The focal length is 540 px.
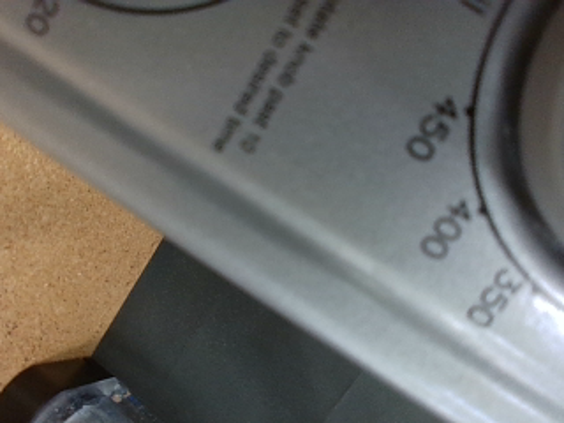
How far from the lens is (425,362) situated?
5.6 centimetres

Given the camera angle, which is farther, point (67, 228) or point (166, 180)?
point (67, 228)

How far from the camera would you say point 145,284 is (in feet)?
1.513

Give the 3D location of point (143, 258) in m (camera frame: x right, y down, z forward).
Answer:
(-0.120, 0.040, 0.442)

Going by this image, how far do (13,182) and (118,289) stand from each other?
0.662 feet

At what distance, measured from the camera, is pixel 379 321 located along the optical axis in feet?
0.183

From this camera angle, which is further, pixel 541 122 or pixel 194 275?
pixel 194 275

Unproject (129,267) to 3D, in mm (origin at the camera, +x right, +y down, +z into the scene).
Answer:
(-127, 46, 428)

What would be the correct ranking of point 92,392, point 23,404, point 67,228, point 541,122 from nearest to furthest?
point 541,122 → point 67,228 → point 23,404 → point 92,392

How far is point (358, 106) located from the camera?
0.172 ft

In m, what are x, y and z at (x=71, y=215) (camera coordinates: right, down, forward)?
(-0.125, 0.004, 0.310)

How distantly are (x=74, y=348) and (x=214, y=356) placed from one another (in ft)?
0.363

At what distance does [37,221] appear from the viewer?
0.286m

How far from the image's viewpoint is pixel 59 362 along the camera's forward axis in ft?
1.379

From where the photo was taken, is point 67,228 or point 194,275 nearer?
point 67,228

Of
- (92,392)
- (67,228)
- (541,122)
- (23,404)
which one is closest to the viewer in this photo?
(541,122)

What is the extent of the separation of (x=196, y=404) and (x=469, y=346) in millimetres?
446

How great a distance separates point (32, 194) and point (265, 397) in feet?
0.853

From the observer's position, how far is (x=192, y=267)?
448 mm

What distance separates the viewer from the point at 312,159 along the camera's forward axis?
0.054 metres

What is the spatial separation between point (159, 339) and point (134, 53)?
1.437 feet

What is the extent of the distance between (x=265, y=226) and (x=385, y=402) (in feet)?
1.278

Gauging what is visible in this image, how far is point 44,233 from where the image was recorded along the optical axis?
29.9 cm
